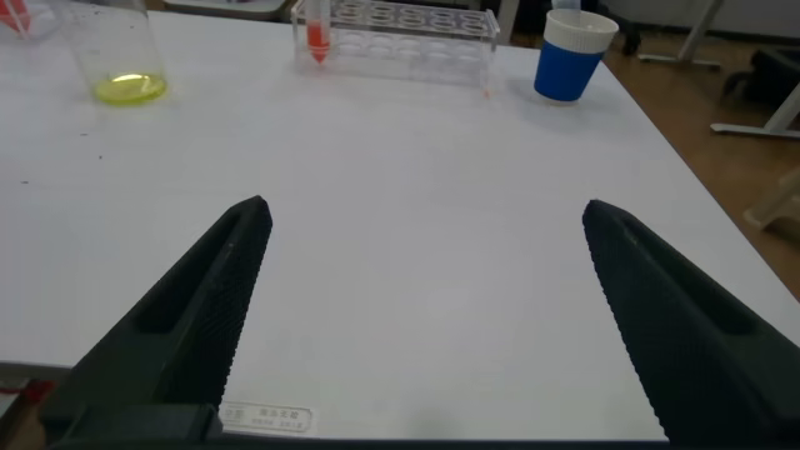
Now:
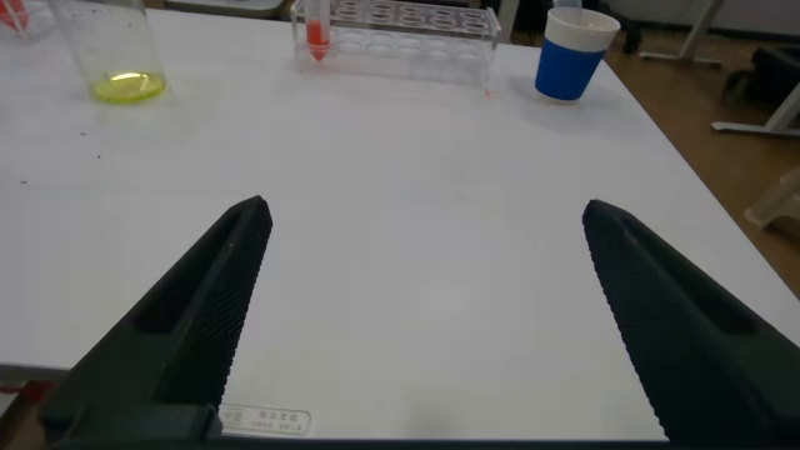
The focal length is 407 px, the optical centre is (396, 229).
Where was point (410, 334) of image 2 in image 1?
[410, 333]
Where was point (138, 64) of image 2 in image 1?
[139, 65]
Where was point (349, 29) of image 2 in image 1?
[349, 31]
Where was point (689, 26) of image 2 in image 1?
[688, 29]
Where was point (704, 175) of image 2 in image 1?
[703, 177]
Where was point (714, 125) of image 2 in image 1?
[713, 127]
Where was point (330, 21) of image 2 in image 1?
[330, 23]
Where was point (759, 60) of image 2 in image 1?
[758, 62]
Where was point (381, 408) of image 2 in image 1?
[382, 406]
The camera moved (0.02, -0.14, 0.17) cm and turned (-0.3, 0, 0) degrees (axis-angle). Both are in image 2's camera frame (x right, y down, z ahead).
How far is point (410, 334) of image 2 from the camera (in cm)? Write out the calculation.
Match in image 1: (410, 333)
Lens distortion: small
With the camera's turn undone = (410, 333) rotated by (0.3, 0, 0) degrees = (410, 331)
Parallax in y = 331 - 334 = -3 px, too small to triangulate
Depth by eye ≈ 25.6 cm
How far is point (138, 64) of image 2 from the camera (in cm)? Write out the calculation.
Match in image 1: (139, 65)
Lens distortion: small
With the camera's turn undone = (139, 65) rotated by (0.3, 0, 0) degrees = (138, 63)
Parallax in y = 63 - 64 = -1 px, too small to triangulate
Depth by eye ≈ 40.5 cm
